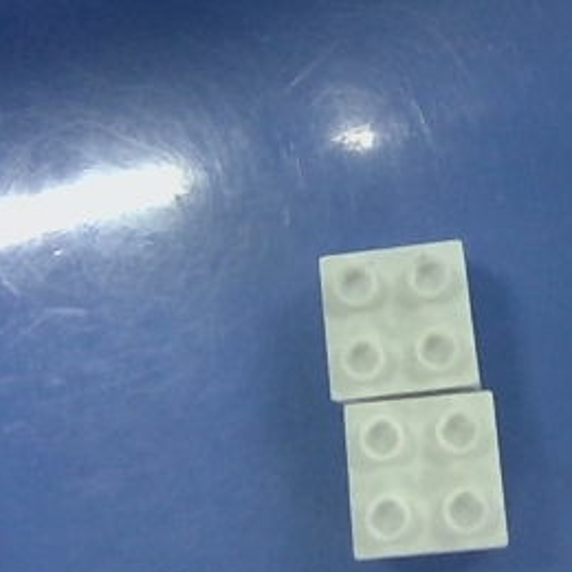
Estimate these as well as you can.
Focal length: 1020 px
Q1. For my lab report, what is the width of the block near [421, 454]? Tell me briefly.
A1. About 3.1 centimetres across.

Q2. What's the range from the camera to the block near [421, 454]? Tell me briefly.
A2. 21.4 centimetres, roughly.

